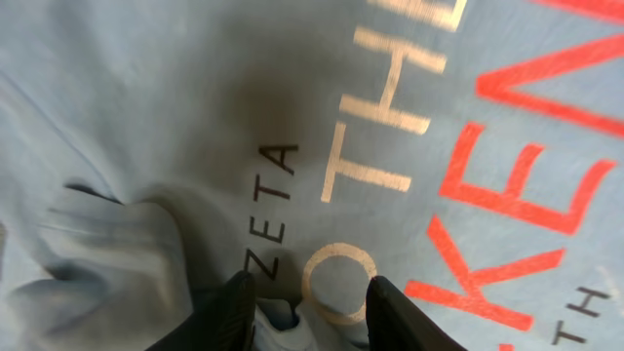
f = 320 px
Getting the TCP in line with the T-shirt at pixel <195, 117> takes 4.3 cm to the left and 4.0 cm up.
Moving straight along its axis, the tool tip reaches the level of the T-shirt at pixel <195, 117> after 4.4 cm.
